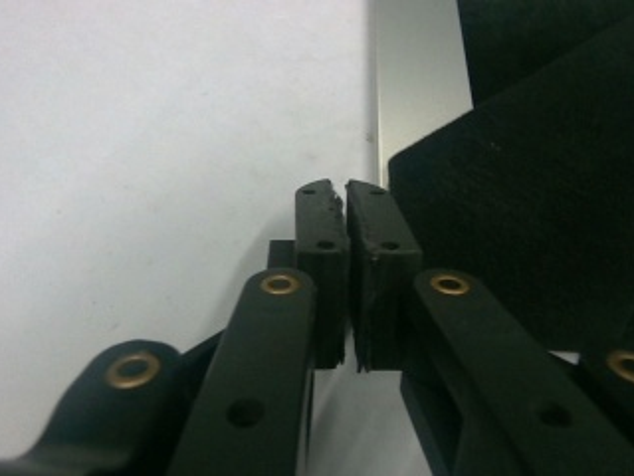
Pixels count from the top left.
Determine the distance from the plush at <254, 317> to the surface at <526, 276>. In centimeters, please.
no plush in view
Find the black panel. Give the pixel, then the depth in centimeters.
<565, 217>, 11.1 centimeters
